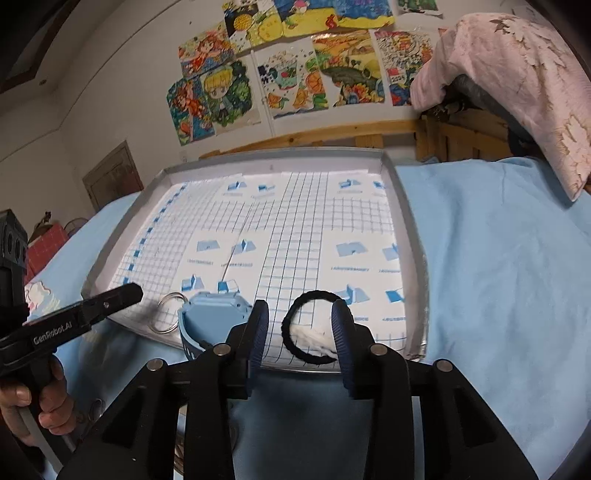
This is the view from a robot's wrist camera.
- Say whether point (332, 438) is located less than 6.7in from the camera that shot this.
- yes
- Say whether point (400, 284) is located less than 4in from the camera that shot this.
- no
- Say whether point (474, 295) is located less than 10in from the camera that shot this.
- yes
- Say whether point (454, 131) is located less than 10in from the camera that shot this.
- no
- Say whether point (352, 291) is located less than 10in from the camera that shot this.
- yes
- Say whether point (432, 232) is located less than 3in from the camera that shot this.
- no
